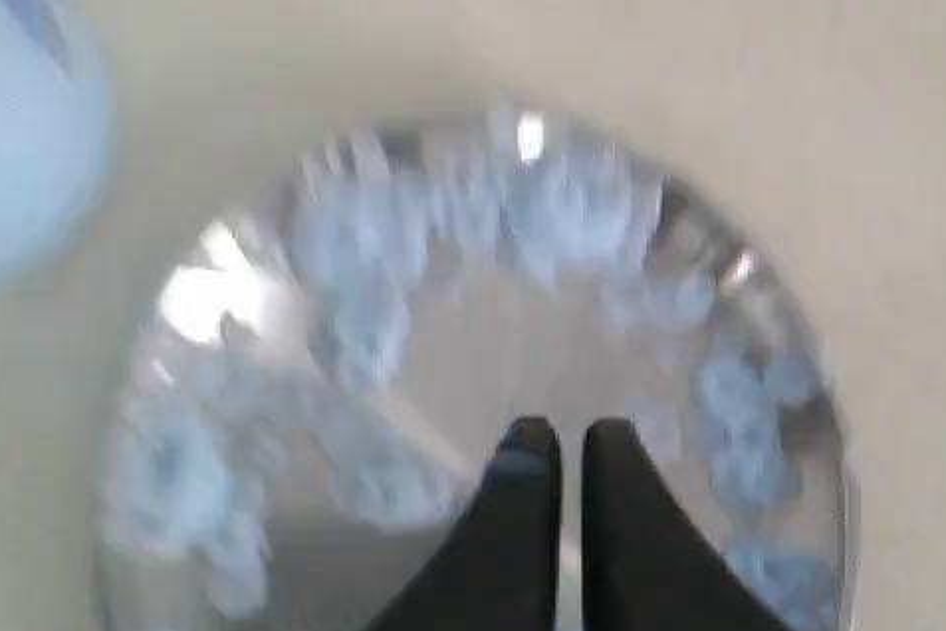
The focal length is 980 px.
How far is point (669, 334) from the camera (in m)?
0.278
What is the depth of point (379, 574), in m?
0.253
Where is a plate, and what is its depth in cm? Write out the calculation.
Position in the image: (441, 280)
Edges: (112, 428), (840, 421)
Size in pixels = √((840 − 112)² + (428 − 421)²) = 728 px
Actual size ≈ 19.7 cm
Distance from the camera = focal length × actual size ÷ size in pixels = 980 × 19.7 ÷ 728 = 26.5 cm
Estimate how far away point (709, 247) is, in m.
0.285
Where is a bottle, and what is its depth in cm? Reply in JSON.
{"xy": [34, 129], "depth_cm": 21.1}
